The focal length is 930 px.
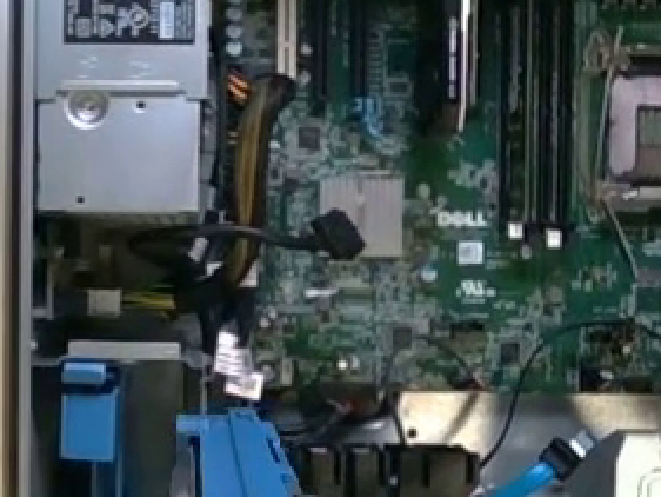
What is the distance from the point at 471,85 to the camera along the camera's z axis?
0.451 metres

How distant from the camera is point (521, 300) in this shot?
0.525 m

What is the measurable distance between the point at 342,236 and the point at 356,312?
0.269 feet

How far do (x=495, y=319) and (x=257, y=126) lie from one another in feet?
0.600

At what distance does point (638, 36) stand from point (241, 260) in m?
0.258

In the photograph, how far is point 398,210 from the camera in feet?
1.663

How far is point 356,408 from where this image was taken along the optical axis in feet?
1.703

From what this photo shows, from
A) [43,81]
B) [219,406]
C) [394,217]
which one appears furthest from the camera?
[394,217]

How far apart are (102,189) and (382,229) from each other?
19.2cm

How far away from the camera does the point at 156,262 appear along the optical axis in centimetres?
48.7

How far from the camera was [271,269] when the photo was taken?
1.661 feet

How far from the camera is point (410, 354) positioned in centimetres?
51.6

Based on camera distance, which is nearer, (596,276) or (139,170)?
(139,170)

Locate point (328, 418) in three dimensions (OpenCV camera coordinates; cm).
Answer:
(-0.2, 9.0, 49.6)

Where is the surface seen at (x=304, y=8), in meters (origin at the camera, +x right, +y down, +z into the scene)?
(-0.015, -0.128, 0.511)

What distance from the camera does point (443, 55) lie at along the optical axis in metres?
0.451

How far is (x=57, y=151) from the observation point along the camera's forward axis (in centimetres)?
34.9

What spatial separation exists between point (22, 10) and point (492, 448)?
0.350 m

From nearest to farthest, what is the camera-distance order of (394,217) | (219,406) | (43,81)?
1. (43,81)
2. (219,406)
3. (394,217)

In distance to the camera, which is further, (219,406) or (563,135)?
(563,135)

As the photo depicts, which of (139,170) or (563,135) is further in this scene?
(563,135)

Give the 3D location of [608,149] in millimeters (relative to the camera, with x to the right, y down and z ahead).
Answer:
(145, -52, 531)

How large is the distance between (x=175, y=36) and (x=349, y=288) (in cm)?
20.0
